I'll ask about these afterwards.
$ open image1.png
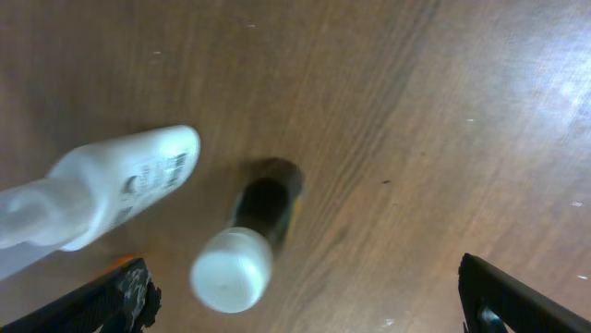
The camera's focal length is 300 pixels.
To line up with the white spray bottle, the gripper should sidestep left.
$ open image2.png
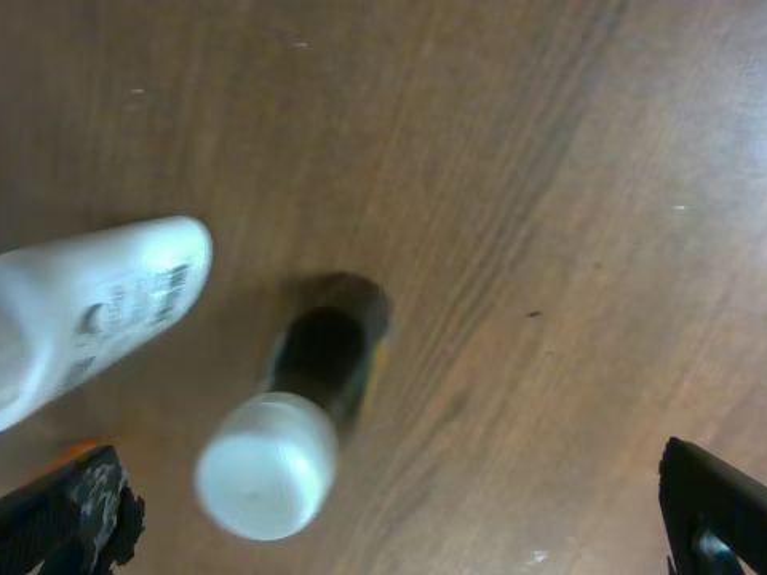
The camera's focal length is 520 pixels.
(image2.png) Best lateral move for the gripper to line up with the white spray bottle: left.
